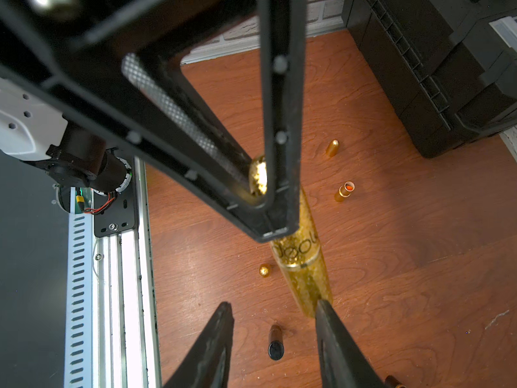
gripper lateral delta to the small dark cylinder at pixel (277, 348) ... 0.1 centimeters left
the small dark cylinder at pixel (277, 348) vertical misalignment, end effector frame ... 19.0 centimeters down
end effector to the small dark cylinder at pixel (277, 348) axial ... 9.5 centimeters
